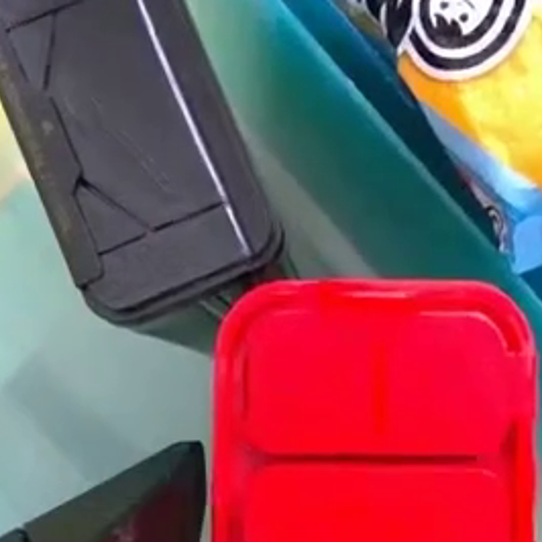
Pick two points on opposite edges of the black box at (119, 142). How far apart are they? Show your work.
True span: about 3.1 cm
Edge pixels: (34, 178), (222, 101)
Apparent span = sqrt((222 - 34)^2 + (178 - 101)^2) = 203 px
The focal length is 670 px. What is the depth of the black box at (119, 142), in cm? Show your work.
Depth = focal length * true span / apparent span = 670 * 3.1 / 203 = 10.2 cm
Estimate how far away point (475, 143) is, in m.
0.104
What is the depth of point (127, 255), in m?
0.099
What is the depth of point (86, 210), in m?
0.100
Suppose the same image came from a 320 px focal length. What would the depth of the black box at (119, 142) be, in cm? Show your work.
Depth = focal length * true span / apparent span = 320 * 3.1 / 203 = 4.9 cm
